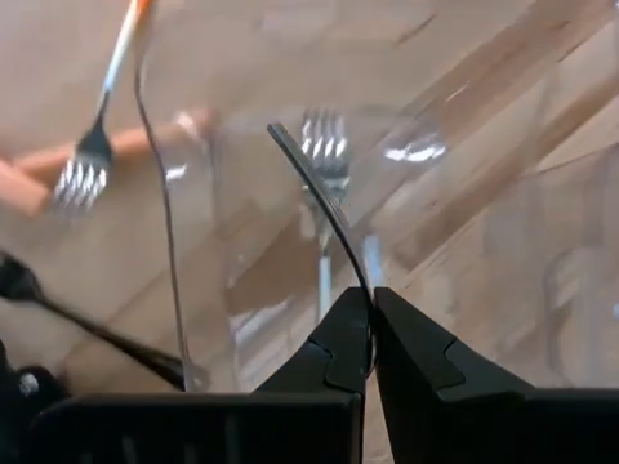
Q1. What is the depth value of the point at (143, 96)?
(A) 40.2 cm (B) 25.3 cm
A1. B

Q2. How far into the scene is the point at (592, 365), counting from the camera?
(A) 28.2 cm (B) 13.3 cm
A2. A

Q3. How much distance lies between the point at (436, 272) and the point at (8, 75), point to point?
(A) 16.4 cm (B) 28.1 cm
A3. B

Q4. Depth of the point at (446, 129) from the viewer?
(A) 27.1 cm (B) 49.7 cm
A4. A

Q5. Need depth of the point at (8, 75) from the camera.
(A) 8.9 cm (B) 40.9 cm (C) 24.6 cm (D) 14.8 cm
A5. C

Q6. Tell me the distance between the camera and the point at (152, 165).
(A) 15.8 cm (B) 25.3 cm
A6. B

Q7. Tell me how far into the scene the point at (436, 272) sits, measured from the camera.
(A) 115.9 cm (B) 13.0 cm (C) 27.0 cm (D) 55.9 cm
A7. C

